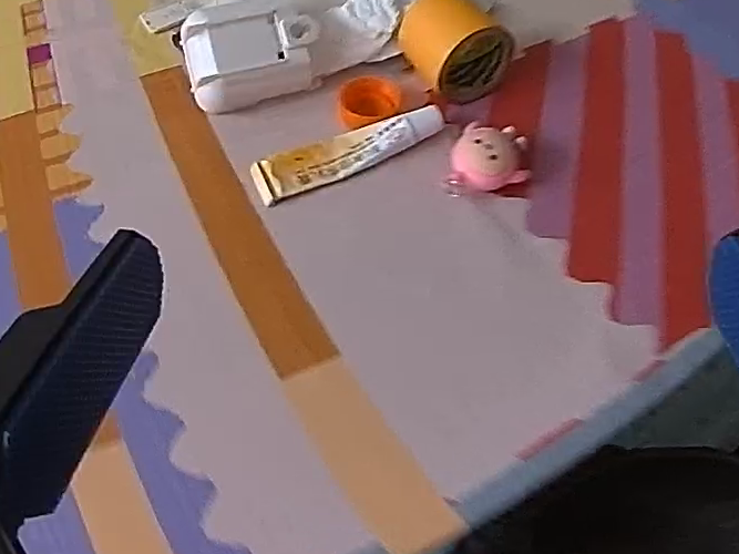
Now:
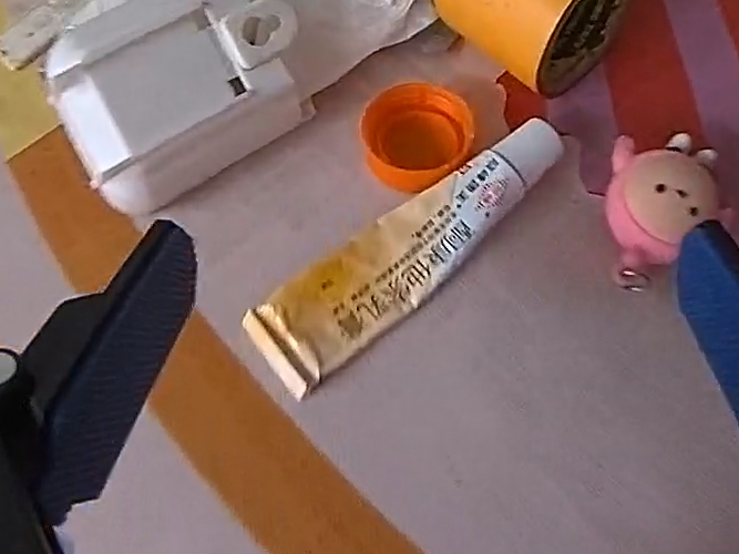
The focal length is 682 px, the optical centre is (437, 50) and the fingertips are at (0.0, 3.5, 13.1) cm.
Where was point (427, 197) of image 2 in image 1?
[362, 131]
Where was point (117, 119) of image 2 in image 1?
[215, 55]
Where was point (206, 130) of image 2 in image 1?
[260, 73]
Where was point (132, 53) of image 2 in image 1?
[231, 26]
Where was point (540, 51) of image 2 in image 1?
[438, 70]
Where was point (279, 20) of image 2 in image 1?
[310, 28]
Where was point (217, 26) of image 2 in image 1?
[278, 23]
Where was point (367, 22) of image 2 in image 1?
[359, 43]
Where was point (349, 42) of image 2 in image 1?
[347, 52]
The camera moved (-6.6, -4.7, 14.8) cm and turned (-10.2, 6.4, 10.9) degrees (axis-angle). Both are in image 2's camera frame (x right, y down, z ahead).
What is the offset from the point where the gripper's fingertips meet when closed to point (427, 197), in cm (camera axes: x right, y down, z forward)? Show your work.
Same point in image 1: (362, 131)
Lens distortion: small
With the camera's turn undone = (362, 131) rotated by (10.2, -6.4, -10.9) degrees = (290, 30)
Shift in y = 30 - 197 = -167 px
Pixels from centre = 30 - 50 = -20 px
Depth = (focal length * move down - pixels from centre * move ahead) / shift = (682 * (-4.7) - (-20) * 14.8) / (-167) = (-3205.4 - (-296)) / (-167) = -2909.4 / (-167) = 17.4 cm
Right of the camera = (x - centre x) * depth / focal length = (427 - 437) * 17.4 / 682 = -0.3 cm
Down from the camera = (y - centre y) * depth / focal length = (197 - 50) * 17.4 / 682 = 3.8 cm
From the fingertips = (right, down, depth) - fingertips = (-0.3, 3.8, 17.4) - (0.0, 3.5, 13.1) = (-0.3, 0.3, 4.3) cm
Between the fingers? no
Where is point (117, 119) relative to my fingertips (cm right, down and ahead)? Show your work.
Same point in image 1: (215, 55)
Lens distortion: noticeable, but triangulation still works here
With the camera's turn undone = (215, 55) rotated by (10.2, -6.4, -10.9) degrees = (118, -17)
Shift in y = -17 - 119 = -136 px
Pixels from centre = -17 - 50 = -67 px
Depth = (focal length * move down - pixels from centre * move ahead) / shift = (682 * (-4.7) - (-67) * 14.8) / (-136) = (-3205.4 - (-991.6)) / (-136) = -2213.8 / (-136) = 16.3 cm
Right of the camera ~ -8.3 cm
Down from the camera ~ 1.8 cm
From the fingertips = (right, down, depth) - fingertips = (-8.3, 1.8, 16.3) - (0.0, 3.5, 13.1) = (-8.3, -1.7, 3.2) cm
Between the fingers? no
